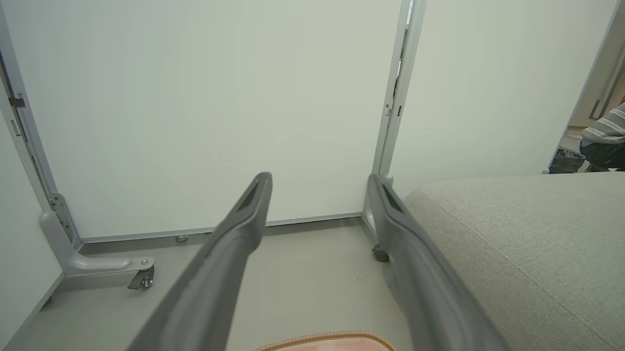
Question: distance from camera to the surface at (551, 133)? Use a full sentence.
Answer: From the viewpoint of this photo, the surface at (551, 133) is 108.7 centimetres away.

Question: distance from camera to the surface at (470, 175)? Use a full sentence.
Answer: From the viewpoint of this photo, the surface at (470, 175) is 104.0 centimetres away.

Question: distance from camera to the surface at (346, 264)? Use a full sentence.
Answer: From the viewpoint of this photo, the surface at (346, 264) is 80.0 centimetres away.

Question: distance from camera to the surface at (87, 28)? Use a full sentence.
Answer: From the viewpoint of this photo, the surface at (87, 28) is 51.2 centimetres away.

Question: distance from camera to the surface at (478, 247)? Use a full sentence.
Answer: From the viewpoint of this photo, the surface at (478, 247) is 44.5 centimetres away.

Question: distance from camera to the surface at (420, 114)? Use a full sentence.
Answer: From the viewpoint of this photo, the surface at (420, 114) is 85.1 centimetres away.

